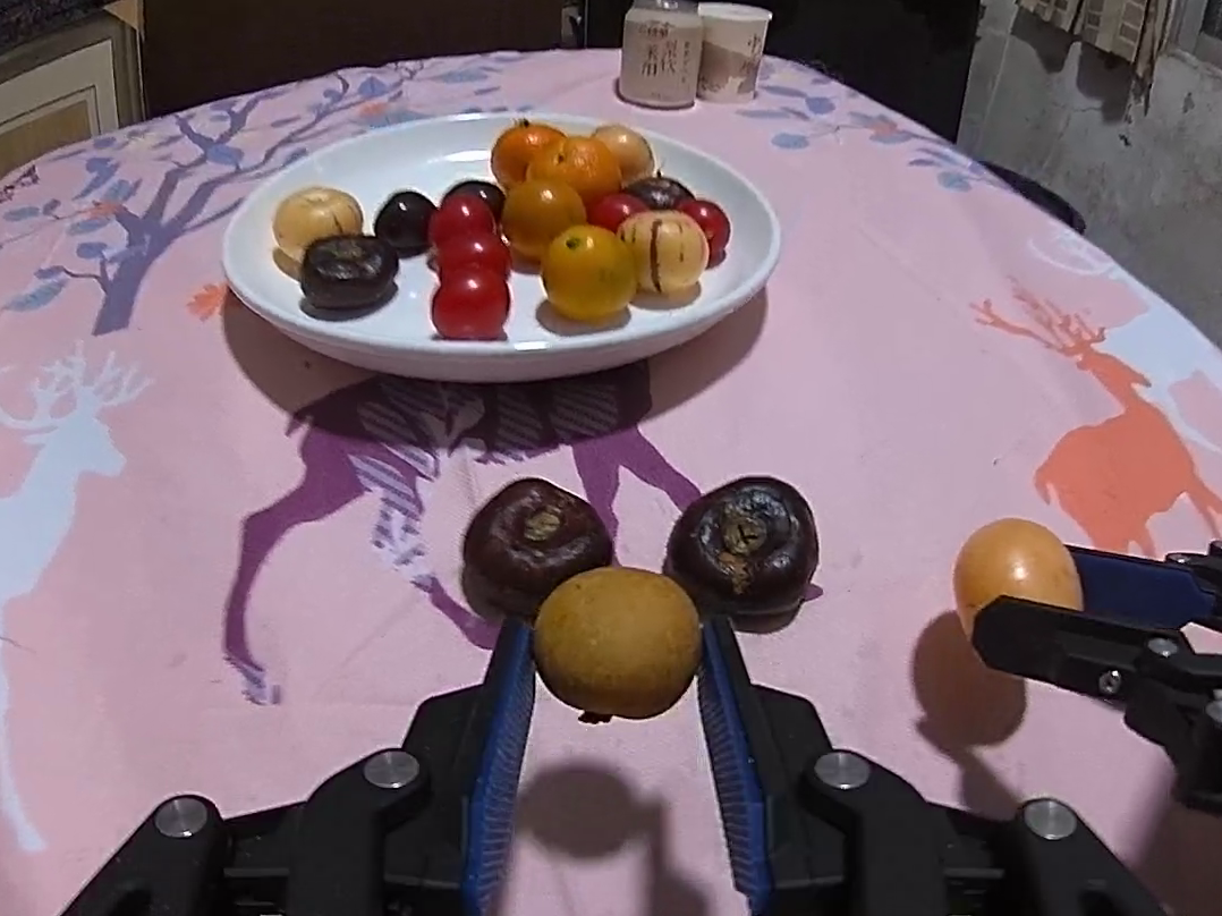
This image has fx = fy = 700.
In the frame, the paper cup relative to the red cherry tomato at pixel (x=468, y=306) is on the right.
Compared with the white plate at pixel (x=425, y=153), the small yellow-brown fruit at pixel (x=613, y=634) sits to the right in the photo.
In image terms, the vertical direction the white plate at pixel (x=425, y=153) must move to reach the red cherry tomato at pixel (x=468, y=306) is down.
Pushing the small yellow-brown fruit at pixel (x=613, y=634) to the paper cup moves it, in depth from the camera, farther
